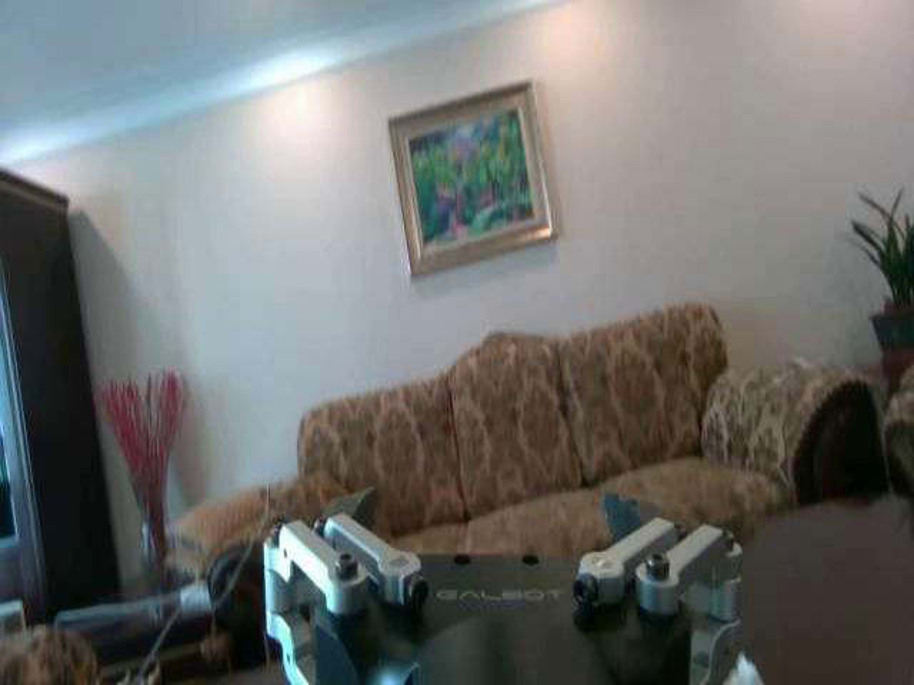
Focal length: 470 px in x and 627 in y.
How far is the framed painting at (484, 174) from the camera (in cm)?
251.8
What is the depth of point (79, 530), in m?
2.30
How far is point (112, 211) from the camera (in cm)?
258.2
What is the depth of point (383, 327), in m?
2.50
